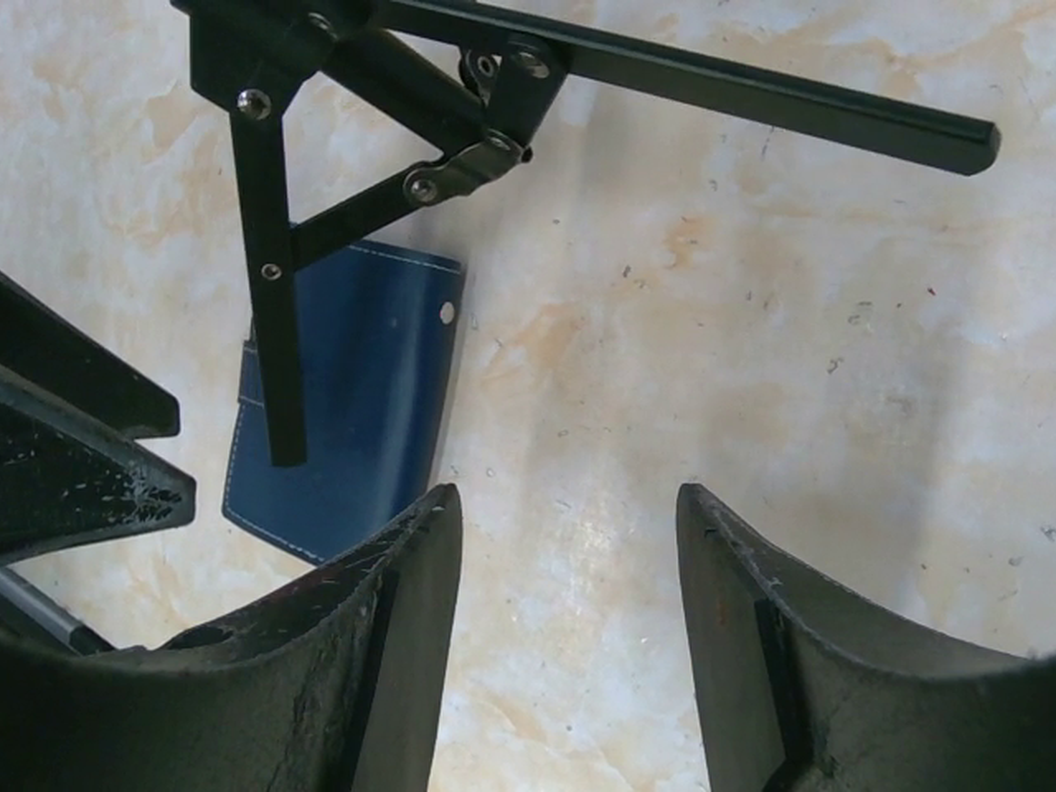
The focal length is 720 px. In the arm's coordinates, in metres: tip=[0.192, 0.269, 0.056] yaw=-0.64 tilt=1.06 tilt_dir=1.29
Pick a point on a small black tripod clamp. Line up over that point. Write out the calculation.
Small black tripod clamp: at (264, 42)
Where the gripper would land: (663, 492)
Offset right in the picture ≈ -0.044 m
Offset up in the picture ≈ 0.092 m
Picture right, in the arm's axes = (cos(yaw), sin(yaw)) = (cos(-0.64), sin(-0.64)) = (0.802, -0.597)
Picture up, in the arm's axes = (-sin(yaw), cos(yaw)) = (0.597, 0.802)
Move = offset right * picture right + offset up * picture up = -0.044 * (0.802, -0.597) + 0.092 * (0.597, 0.802) = (0.020, 0.100) m
Goal = tip + move = (0.192, 0.269) + (0.020, 0.100) = (0.212, 0.369) m
Distance to move = sqrt(0.020^2 + 0.100^2) = 0.102 m
Lined up before the move (within 0.02 m)? 0.102 >= 0.02, so no
